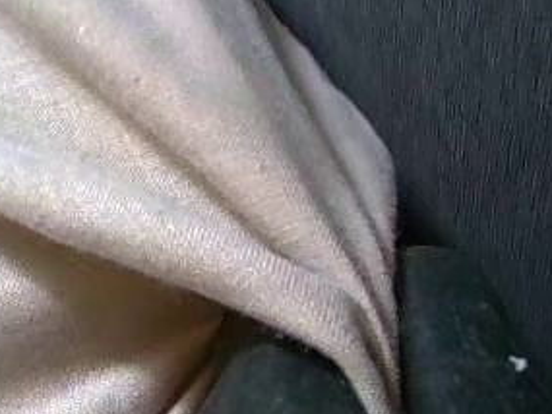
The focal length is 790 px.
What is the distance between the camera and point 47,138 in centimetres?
7.6

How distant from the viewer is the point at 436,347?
0.06 meters

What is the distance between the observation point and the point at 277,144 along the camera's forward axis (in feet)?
0.26

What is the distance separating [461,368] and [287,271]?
0.02 m

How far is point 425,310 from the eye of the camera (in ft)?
0.22

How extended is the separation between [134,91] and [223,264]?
0.068ft

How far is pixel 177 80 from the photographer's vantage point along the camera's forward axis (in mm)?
80

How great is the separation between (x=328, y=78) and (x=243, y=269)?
0.180 feet

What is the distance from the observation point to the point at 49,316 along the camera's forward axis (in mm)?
77

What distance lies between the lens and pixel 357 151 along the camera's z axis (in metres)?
0.10

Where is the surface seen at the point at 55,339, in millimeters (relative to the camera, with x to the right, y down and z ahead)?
(-22, 13, 78)

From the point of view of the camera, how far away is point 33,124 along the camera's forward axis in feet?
0.25

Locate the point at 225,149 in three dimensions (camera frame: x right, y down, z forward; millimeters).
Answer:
(-5, -5, 75)

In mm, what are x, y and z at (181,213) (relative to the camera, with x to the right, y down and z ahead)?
(-9, 1, 71)

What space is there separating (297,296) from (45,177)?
2.7 centimetres

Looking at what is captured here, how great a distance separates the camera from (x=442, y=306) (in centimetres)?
6.8

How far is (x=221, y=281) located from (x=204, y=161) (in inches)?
0.52
